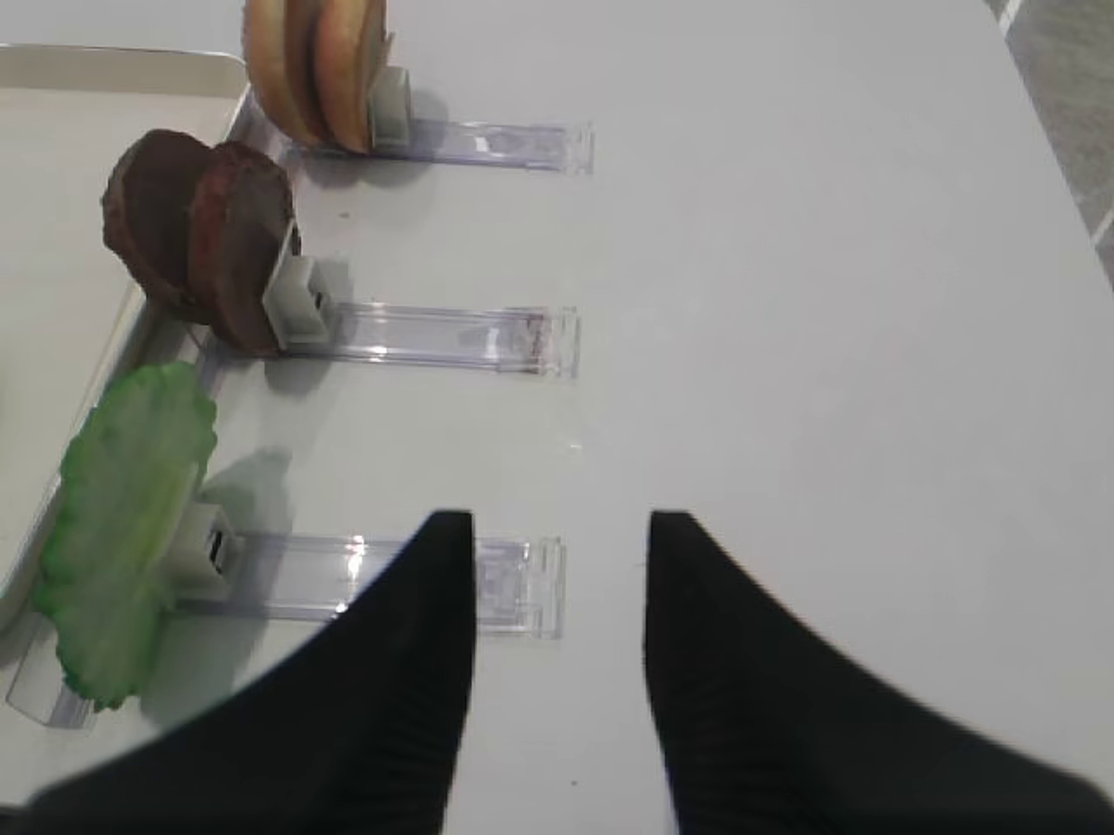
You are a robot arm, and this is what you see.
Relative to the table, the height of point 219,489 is 0.0 inches.
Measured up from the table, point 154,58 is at 0.8 inches.
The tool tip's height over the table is 8.1 inches.
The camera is 12.5 inches above the table.
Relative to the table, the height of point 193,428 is 1.9 inches.
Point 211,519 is 1.5 inches above the table.
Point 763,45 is 0.0 inches above the table.
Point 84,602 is 3.0 inches above the table.
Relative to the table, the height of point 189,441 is 1.9 inches.
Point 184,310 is 1.7 inches above the table.
